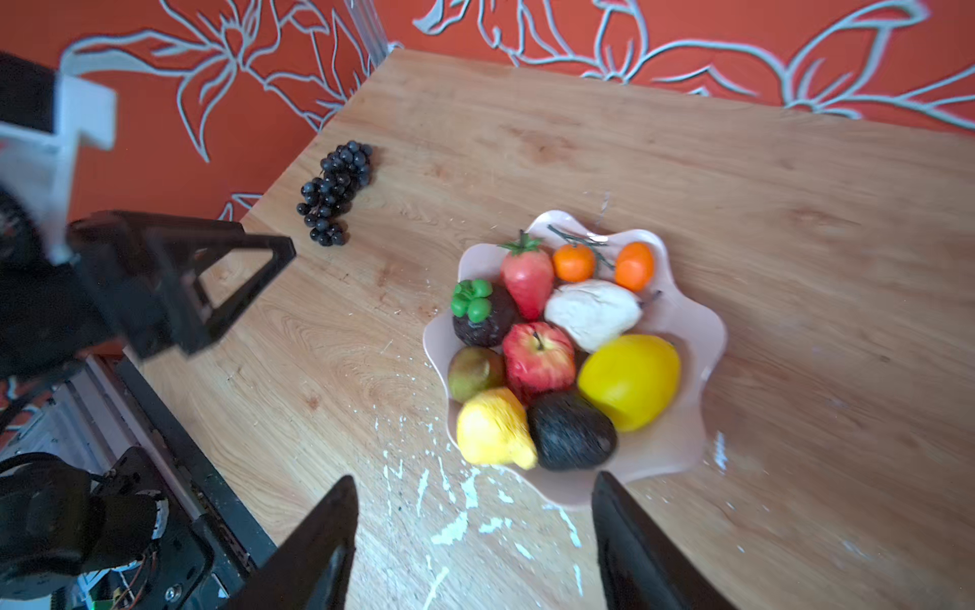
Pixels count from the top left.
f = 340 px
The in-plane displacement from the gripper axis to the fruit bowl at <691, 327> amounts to 7.4 inches to the right and 2.7 inches down.
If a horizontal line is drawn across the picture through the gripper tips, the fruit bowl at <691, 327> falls above it.
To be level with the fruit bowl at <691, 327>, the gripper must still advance 7.3 inches.
